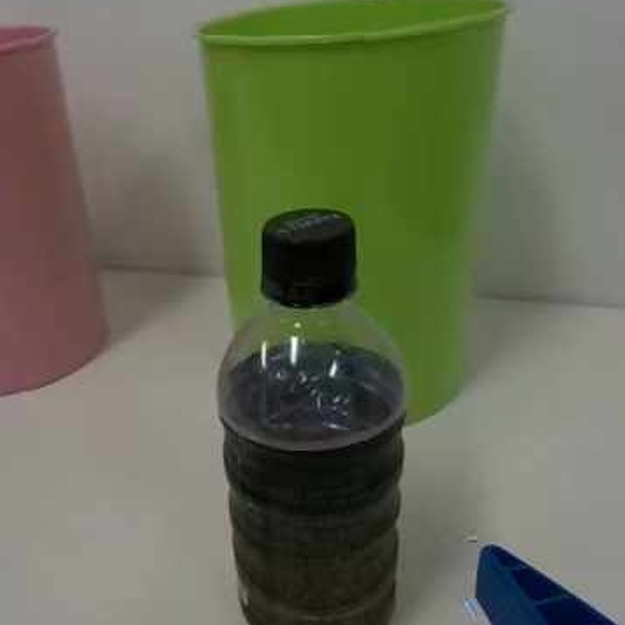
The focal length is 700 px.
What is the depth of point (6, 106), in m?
0.408
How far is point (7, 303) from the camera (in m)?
0.463
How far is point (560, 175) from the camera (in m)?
0.485
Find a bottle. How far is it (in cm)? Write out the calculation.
Pixel: (312, 414)
Endpoints: (226, 435), (400, 435)
Size in pixels = 400 − 226 = 174 px
Real size ≈ 6.0 cm
Distance = focal length × real size / size in pixels = 700 × 6.0 / 174 = 24.1 cm
